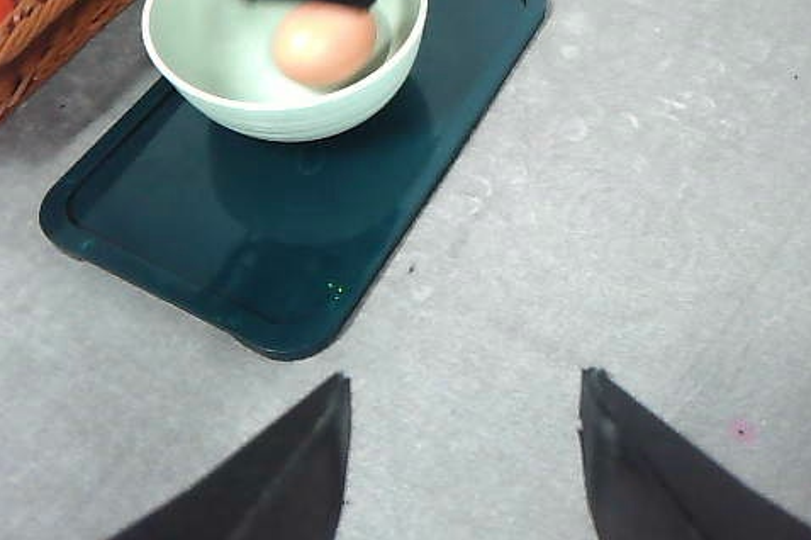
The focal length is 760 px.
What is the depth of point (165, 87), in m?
0.415
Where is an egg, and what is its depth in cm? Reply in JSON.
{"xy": [324, 41], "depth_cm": 36.6}
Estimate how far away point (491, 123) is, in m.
0.406
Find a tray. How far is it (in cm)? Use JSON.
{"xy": [265, 236], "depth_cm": 36.5}
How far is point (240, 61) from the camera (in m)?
0.402
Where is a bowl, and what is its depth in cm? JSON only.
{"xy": [207, 36], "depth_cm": 39.0}
